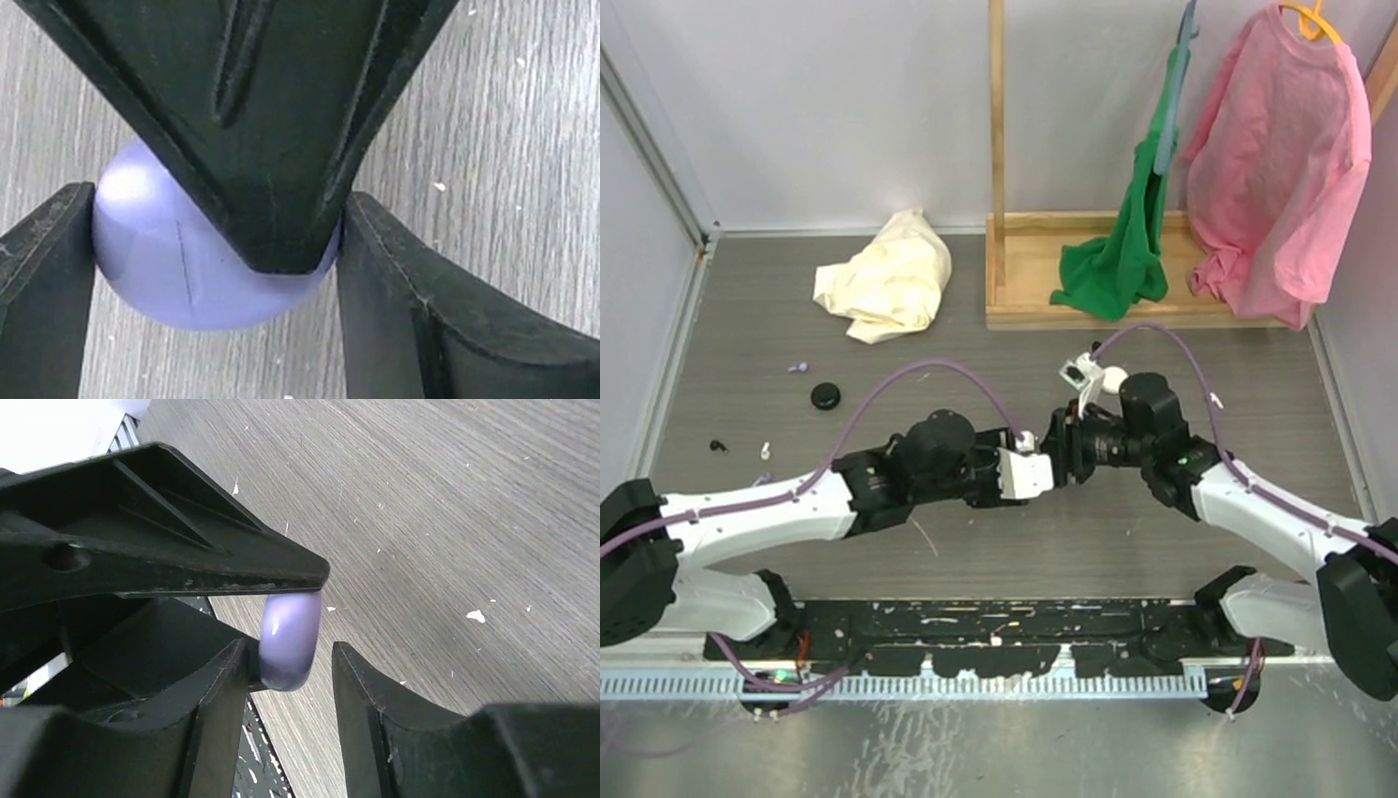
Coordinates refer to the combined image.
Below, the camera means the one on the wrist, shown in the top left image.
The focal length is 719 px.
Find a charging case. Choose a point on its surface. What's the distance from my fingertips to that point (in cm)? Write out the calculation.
Where the fingertips would meet: at (210, 202), depth ~ 14.9 cm
Charging case: at (185, 274), depth ~ 13.4 cm
Forward = object depth - fingertip depth = 13.4 - 14.9 = -1.5 cm
Right of the fingertips ~ -0.4 cm
Down from the fingertips ~ 1.2 cm
Distance = sqrt(forward**2 + right**2 + down**2) = sqrt((-1.5)**2 + (-0.4)**2 + 1.2**2) = 2.0 cm
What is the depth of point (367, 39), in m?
0.10
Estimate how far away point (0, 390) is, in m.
0.09
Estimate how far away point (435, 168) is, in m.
0.24
